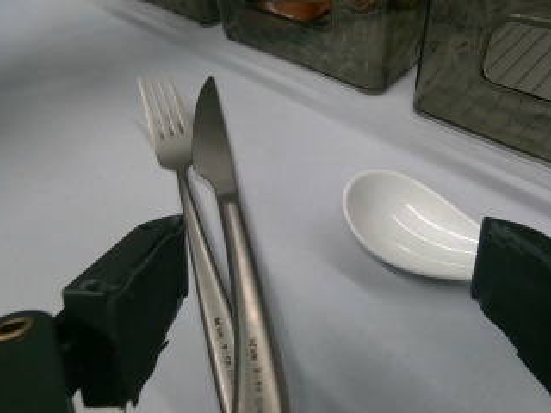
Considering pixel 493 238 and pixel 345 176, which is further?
pixel 345 176

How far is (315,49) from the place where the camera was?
0.234 metres

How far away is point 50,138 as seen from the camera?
23.9cm

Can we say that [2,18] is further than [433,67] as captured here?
Yes

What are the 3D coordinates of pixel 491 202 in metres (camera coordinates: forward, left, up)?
(0.161, -0.096, 0.002)

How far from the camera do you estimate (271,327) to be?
0.446 feet

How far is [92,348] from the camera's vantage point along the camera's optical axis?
0.196 ft

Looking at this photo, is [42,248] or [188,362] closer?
[188,362]

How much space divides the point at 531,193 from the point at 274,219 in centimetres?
11.6

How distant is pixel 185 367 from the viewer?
0.133 m

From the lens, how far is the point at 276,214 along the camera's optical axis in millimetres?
174

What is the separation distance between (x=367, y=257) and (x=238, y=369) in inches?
2.60

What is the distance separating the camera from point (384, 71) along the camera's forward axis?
0.214 meters

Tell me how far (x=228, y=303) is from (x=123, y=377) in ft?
0.281

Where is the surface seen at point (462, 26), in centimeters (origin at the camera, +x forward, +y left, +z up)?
(16.2, -8.3, 8.0)

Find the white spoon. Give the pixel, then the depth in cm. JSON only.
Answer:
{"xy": [405, 221], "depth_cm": 14.9}

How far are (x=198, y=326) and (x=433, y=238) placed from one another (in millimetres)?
94

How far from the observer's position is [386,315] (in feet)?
0.442
